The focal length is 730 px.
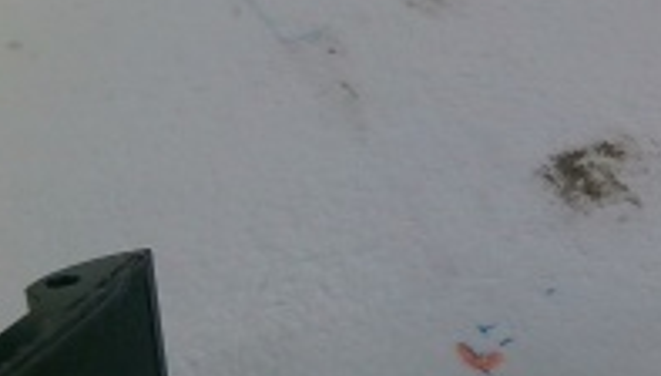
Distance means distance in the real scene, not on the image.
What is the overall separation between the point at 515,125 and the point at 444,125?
0.017 meters

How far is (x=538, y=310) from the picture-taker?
0.145m

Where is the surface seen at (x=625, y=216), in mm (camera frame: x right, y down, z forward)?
(67, 6, 157)

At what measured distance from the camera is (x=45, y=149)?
0.189 metres

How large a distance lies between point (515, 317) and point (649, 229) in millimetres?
38

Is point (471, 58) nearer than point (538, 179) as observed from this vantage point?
No

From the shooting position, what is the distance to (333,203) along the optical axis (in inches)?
6.63

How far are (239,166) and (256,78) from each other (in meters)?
0.030

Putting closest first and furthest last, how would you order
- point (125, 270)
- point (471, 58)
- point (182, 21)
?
point (125, 270)
point (471, 58)
point (182, 21)

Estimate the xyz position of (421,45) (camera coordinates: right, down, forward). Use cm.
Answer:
(2.5, -3.8, 19.9)

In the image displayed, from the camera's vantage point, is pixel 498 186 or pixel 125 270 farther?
pixel 498 186

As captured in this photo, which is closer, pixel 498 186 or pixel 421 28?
pixel 498 186

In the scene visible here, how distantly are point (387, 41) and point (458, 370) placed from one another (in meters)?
0.098

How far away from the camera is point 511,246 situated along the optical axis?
15.5cm

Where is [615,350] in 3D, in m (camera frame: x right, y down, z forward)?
(0.057, 0.032, 0.137)

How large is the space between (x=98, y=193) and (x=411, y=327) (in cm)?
8.1

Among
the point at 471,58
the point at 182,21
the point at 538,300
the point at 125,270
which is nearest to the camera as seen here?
the point at 125,270

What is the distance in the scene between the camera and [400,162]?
0.570 ft

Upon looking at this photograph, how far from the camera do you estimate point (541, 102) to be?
181 millimetres

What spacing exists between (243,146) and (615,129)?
0.299 ft

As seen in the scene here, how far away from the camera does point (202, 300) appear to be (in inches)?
6.16

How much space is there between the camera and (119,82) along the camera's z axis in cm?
20.1

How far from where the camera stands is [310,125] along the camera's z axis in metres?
0.184
